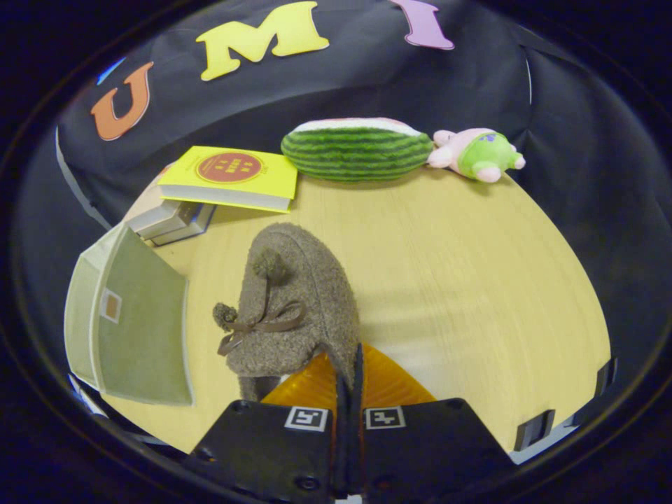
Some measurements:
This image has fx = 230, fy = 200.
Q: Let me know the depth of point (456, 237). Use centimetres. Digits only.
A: 31.9
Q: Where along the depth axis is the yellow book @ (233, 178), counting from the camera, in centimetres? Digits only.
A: 37.6
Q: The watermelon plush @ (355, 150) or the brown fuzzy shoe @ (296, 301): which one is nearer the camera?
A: brown fuzzy shoe
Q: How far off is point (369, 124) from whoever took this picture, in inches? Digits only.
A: 13.0
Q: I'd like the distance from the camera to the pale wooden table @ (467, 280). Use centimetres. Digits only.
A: 26.8
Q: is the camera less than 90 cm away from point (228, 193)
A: yes
